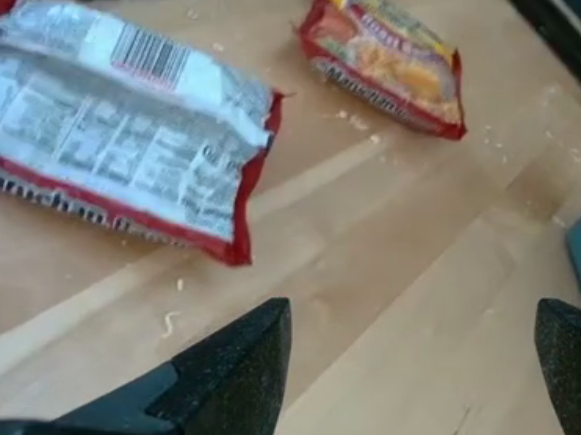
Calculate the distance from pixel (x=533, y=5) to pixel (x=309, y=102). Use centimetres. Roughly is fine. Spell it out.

Forty-four centimetres.

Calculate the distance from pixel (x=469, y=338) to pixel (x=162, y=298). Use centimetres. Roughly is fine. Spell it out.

Nineteen centimetres.

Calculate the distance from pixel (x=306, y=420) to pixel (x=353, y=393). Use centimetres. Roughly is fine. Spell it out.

Three centimetres.

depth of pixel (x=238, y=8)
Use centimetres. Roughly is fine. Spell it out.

Thirty-seven centimetres.

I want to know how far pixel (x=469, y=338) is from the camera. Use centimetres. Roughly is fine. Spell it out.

Thirty centimetres.

